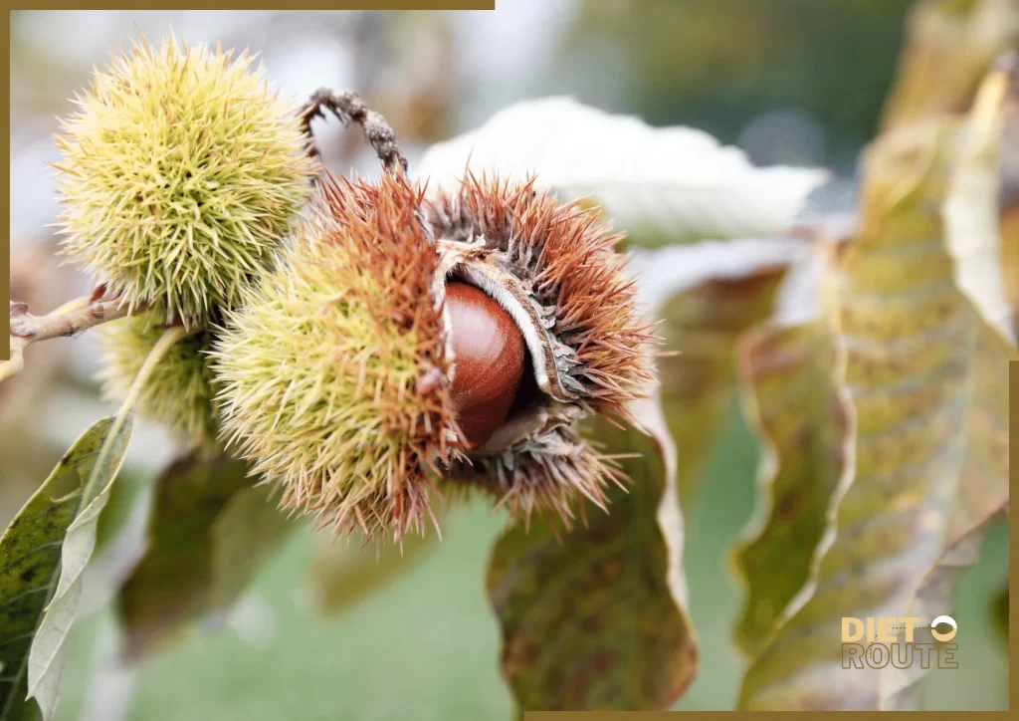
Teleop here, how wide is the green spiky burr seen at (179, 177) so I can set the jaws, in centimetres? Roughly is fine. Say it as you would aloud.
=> four centimetres
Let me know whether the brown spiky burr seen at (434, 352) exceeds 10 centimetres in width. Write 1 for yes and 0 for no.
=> 0
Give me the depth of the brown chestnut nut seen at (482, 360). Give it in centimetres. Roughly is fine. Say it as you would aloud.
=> eighteen centimetres
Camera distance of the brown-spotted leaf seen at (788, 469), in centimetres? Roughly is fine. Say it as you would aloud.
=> twenty-eight centimetres
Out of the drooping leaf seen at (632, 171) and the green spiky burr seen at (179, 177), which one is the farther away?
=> the drooping leaf
